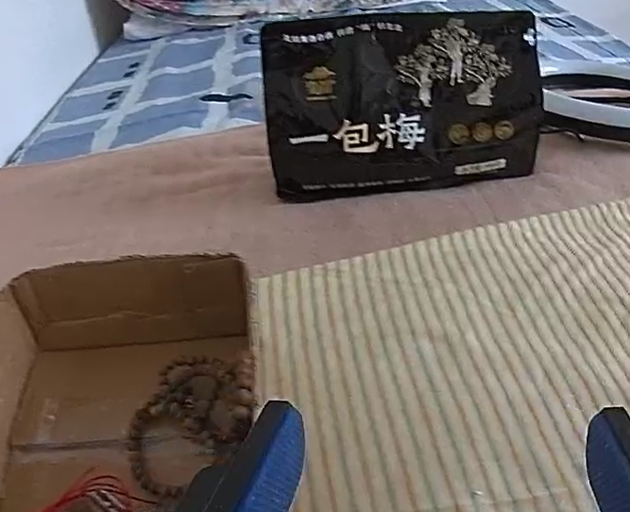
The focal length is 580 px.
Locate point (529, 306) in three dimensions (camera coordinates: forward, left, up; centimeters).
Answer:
(35.6, -13.7, -3.3)

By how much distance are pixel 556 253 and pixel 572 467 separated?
18.2 centimetres

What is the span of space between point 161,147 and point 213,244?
0.647 feet

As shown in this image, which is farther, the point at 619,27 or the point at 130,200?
the point at 619,27

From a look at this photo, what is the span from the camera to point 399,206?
473mm

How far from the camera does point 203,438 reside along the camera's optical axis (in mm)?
296

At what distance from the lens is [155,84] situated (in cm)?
86.5

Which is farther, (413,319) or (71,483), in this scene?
(413,319)

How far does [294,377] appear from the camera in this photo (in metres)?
0.335

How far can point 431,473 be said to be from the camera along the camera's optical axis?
0.881 ft

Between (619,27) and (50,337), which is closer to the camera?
(50,337)

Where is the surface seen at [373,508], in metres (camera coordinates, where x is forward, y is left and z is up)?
(0.258, -0.024, -0.120)

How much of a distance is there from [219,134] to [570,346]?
1.424ft

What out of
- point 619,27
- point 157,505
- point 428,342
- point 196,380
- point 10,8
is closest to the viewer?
point 157,505

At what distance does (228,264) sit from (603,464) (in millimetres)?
261

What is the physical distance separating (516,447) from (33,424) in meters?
0.274

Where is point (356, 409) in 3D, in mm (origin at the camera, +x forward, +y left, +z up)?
(309, -21, -83)

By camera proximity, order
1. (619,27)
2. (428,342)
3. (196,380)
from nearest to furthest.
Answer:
(196,380) < (428,342) < (619,27)

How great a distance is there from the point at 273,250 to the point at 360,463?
0.199m

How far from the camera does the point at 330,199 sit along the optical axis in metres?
0.493

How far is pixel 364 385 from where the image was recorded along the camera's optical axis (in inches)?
12.68

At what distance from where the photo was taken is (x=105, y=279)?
0.338 meters

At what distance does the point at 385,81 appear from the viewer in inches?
18.11
